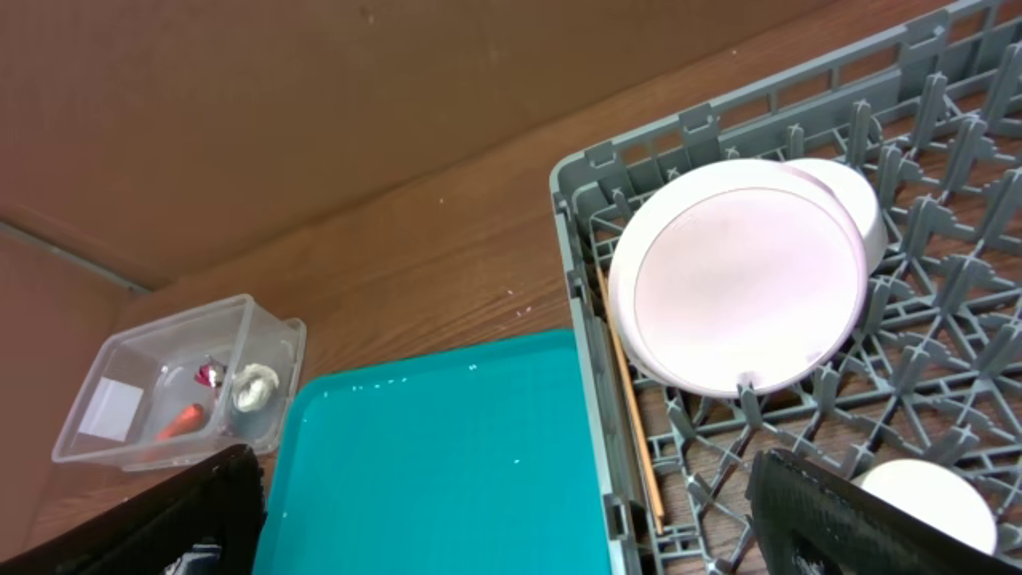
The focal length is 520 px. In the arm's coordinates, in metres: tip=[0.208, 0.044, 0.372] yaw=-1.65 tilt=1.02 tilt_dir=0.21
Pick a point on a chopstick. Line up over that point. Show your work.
Chopstick: at (655, 500)
Where the gripper would land: (717, 559)
Offset right in the picture ≈ -0.038 m
Offset up in the picture ≈ 0.042 m
Picture right, in the arm's axes = (cos(yaw), sin(yaw)) = (cos(-1.65), sin(-1.65)) = (-0.079, -0.997)
Picture up, in the arm's axes = (-sin(yaw), cos(yaw)) = (0.997, -0.079)
Move = offset right * picture right + offset up * picture up = -0.038 * (-0.079, -0.997) + 0.042 * (0.997, -0.079) = (0.045, 0.035) m
Target = tip + move = (0.208, 0.044) + (0.045, 0.035) = (0.253, 0.079) m
Distance to move = sqrt(0.045^2 + 0.035^2) = 0.057 m
Lined up before moving (within 0.02 m)? 0.057 >= 0.02, so no
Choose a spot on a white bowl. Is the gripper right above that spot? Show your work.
White bowl: at (740, 273)
Where the gripper would land: (717, 559)
Offset right in the picture ≈ 0.059 m
Offset up in the picture ≈ 0.172 m
Picture right, in the arm's axes = (cos(yaw), sin(yaw)) = (cos(-1.65), sin(-1.65)) = (-0.079, -0.997)
Picture up, in the arm's axes = (-sin(yaw), cos(yaw)) = (0.997, -0.079)
Move = offset right * picture right + offset up * picture up = 0.059 * (-0.079, -0.997) + 0.172 * (0.997, -0.079) = (0.167, -0.072) m
Target = tip + move = (0.208, 0.044) + (0.167, -0.072) = (0.375, -0.028) m
Distance to move = sqrt(0.167^2 + (-0.072)^2) = 0.182 m
Lined up (within 0.02 m)? 0.182 >= 0.02, so no
